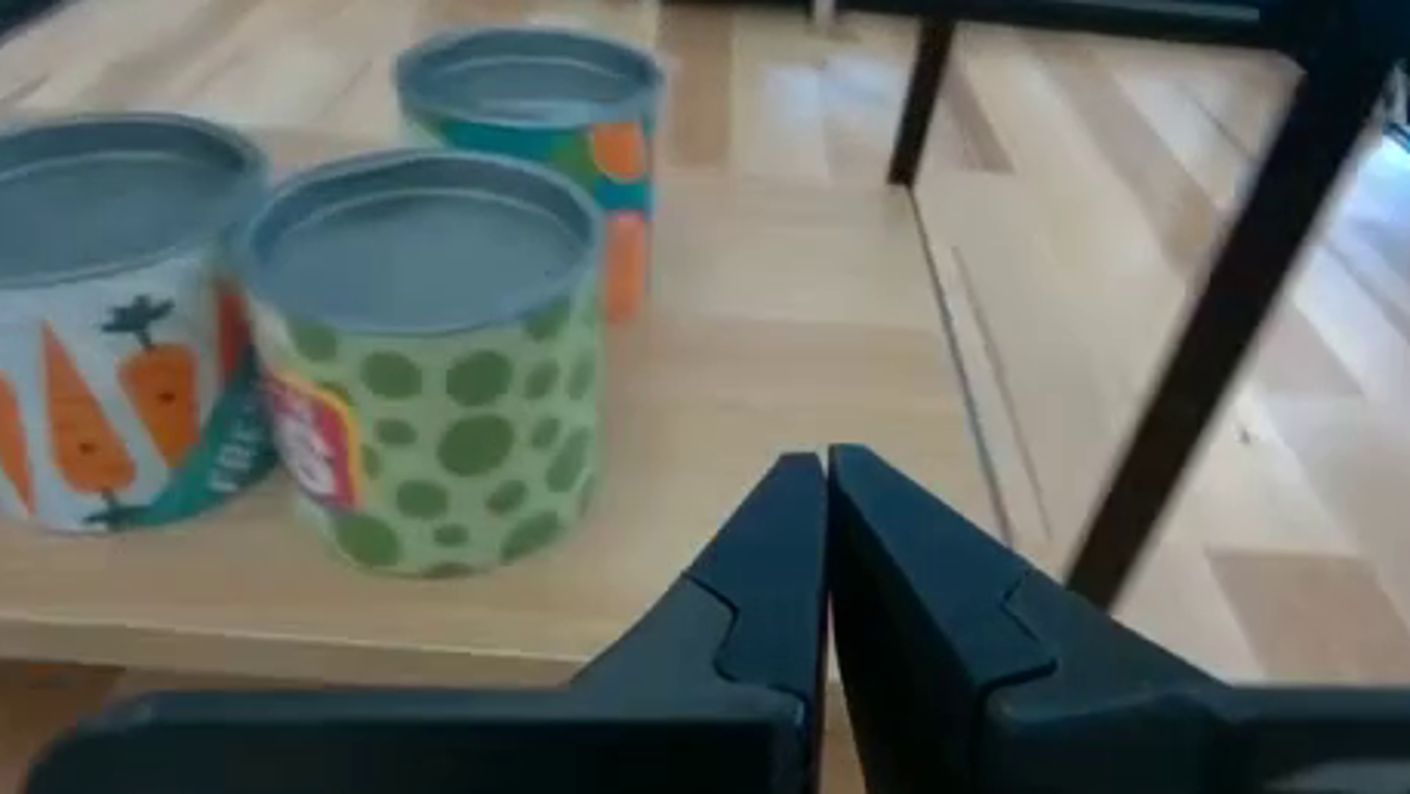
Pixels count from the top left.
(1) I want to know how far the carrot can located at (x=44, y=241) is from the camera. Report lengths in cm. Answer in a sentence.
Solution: The carrot can located at (x=44, y=241) is at a depth of 18.5 cm.
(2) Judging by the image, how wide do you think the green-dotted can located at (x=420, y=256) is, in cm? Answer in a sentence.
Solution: The real width of the green-dotted can located at (x=420, y=256) is roughly 5.8 cm.
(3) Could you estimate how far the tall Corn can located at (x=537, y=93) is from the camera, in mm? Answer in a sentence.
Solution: The z-distance from the camera to the tall Corn can located at (x=537, y=93) is 254 mm.
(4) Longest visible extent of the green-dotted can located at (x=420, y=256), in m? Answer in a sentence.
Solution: Based on the photo, the length of the green-dotted can located at (x=420, y=256) is estimated at 0.086 m.
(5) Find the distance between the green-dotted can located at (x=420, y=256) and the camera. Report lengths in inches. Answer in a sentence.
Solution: From the lens, the green-dotted can located at (x=420, y=256) is about 7.6 in away.
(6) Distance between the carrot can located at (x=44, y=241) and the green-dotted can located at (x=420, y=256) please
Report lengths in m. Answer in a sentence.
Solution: The distance from the carrot can located at (x=44, y=241) to the green-dotted can located at (x=420, y=256) is 0.069 m.
